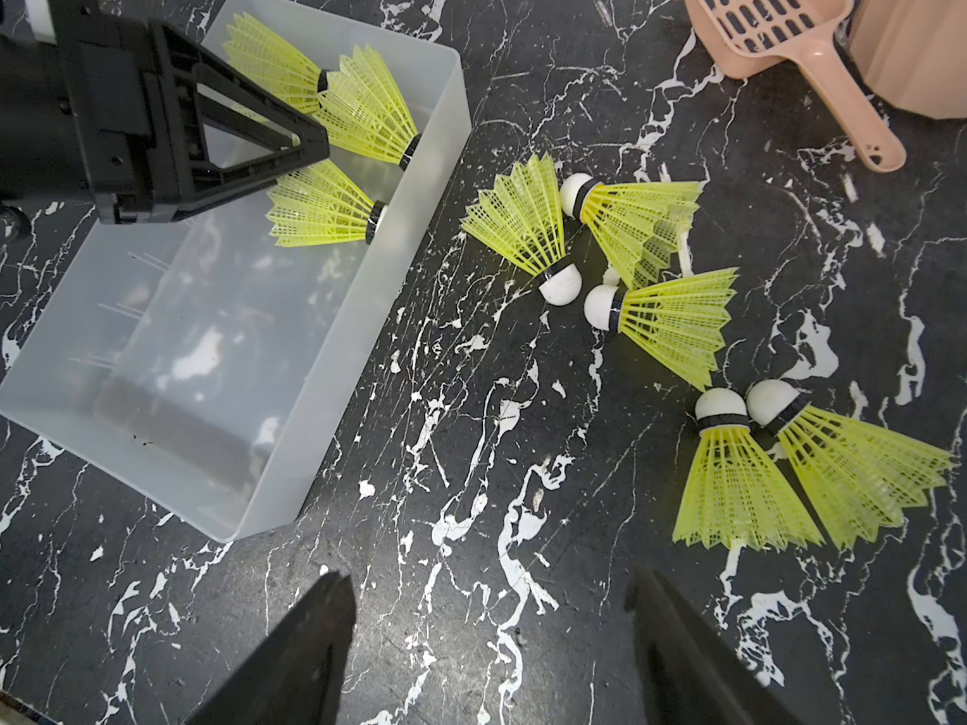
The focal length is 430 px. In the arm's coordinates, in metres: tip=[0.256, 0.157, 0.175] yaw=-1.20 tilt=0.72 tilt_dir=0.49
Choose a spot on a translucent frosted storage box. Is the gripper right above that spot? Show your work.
Translucent frosted storage box: at (187, 367)
Where the gripper would land: (521, 513)
Error right in the picture ≈ -0.231 m
Error up in the picture ≈ 0.085 m
Picture right, in the arm's axes = (cos(yaw), sin(yaw)) = (cos(-1.20), sin(-1.20)) = (0.362, -0.932)
Picture up, in the arm's axes = (-sin(yaw), cos(yaw)) = (0.932, 0.362)
Move = error right × picture right + error up × picture up = -0.231 × (0.362, -0.932) + 0.085 × (0.932, 0.362) = (-0.004, 0.246) m
Goal = tip + move = (0.256, 0.157) + (-0.004, 0.246) = (0.252, 0.403) m
Length of the move = √((-0.004)² + 0.246²) = 0.246 m
Lined up (within 0.02 m)? 0.246 ≥ 0.02, so no
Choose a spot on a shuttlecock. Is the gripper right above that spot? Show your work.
Shuttlecock: at (866, 473)
Where the gripper would land: (521, 513)
Error right in the picture ≈ 0.166 m
Error up in the picture ≈ 0.024 m
Picture right, in the arm's axes = (cos(yaw), sin(yaw)) = (cos(-1.20), sin(-1.20)) = (0.362, -0.932)
Picture up, in the arm's axes = (-sin(yaw), cos(yaw)) = (0.932, 0.362)
Move = error right × picture right + error up × picture up = 0.166 × (0.362, -0.932) + 0.024 × (0.932, 0.362) = (0.082, -0.146) m
Goal = tip + move = (0.256, 0.157) + (0.082, -0.146) = (0.338, 0.011) m
Length of the move = √(0.082² + (-0.146)²) = 0.167 m
Lined up (within 0.02 m)? 0.167 ≥ 0.02, so no
